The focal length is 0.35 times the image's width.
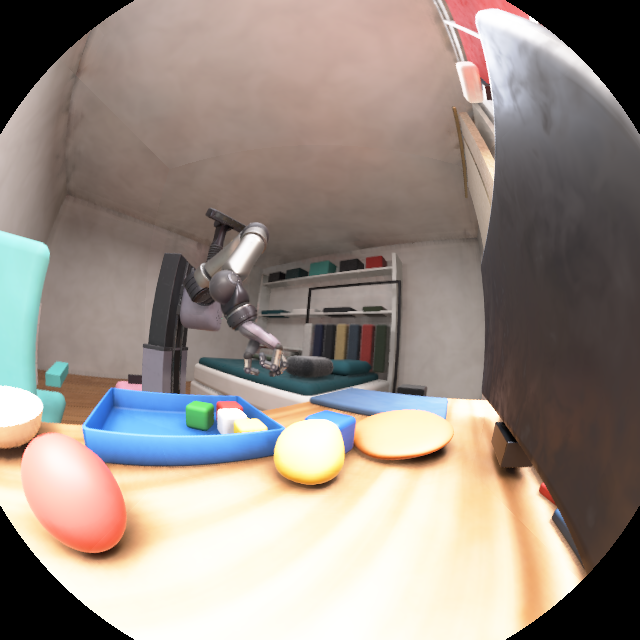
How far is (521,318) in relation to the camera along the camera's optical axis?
0.154 meters

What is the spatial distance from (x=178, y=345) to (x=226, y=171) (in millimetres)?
2142

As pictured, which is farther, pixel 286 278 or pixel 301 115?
pixel 286 278

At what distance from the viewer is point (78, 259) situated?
73.02 inches

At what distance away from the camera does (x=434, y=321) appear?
295.4 cm

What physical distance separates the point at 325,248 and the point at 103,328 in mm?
4105

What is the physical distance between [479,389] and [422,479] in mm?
3176

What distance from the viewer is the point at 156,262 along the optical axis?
308.5cm

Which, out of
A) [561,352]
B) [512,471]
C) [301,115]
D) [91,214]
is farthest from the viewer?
[91,214]

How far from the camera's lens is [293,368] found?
1865 mm

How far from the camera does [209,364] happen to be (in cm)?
241.4

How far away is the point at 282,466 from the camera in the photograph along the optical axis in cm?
16.4

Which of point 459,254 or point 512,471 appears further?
point 459,254

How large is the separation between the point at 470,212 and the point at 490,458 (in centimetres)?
306.2

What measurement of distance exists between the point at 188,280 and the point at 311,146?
1.818 m

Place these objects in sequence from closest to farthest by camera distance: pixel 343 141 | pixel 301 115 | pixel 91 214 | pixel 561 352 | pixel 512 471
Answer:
pixel 561 352
pixel 512 471
pixel 301 115
pixel 343 141
pixel 91 214

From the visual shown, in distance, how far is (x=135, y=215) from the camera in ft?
8.349

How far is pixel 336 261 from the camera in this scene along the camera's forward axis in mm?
4075

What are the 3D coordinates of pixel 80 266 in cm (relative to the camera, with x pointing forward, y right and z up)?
(190.2, -365.9, 81.7)

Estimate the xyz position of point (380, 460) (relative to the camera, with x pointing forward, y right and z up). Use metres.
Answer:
(0.221, 0.072, -0.167)

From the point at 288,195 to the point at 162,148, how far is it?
1645 millimetres

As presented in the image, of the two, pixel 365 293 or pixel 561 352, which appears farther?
pixel 365 293

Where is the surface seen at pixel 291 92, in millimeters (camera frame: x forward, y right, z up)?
(1040, -215, 1714)
